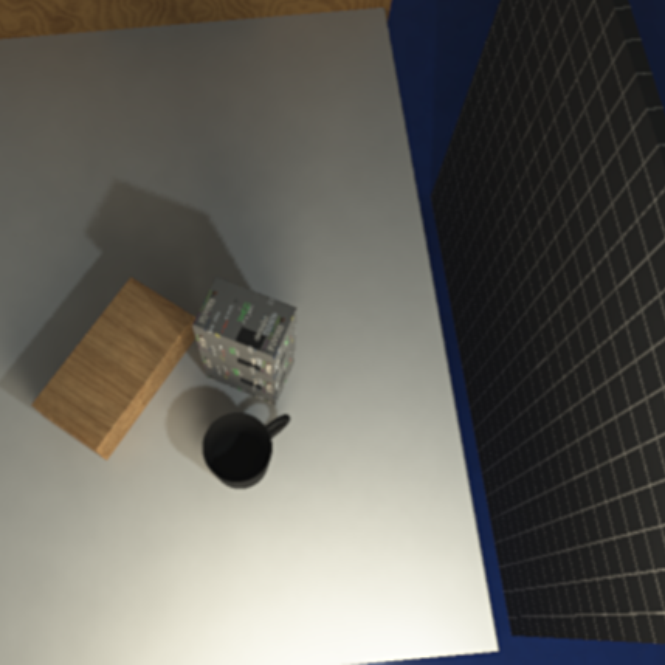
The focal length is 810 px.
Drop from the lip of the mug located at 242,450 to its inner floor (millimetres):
90
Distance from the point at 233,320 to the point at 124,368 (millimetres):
222
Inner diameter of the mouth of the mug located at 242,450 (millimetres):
91
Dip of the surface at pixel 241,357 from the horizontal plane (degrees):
90
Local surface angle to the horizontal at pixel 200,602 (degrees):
0
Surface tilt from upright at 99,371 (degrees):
90
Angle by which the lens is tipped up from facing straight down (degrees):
20
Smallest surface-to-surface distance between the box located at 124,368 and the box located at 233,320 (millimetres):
40
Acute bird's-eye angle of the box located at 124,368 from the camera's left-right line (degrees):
58
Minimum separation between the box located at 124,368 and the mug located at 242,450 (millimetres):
113
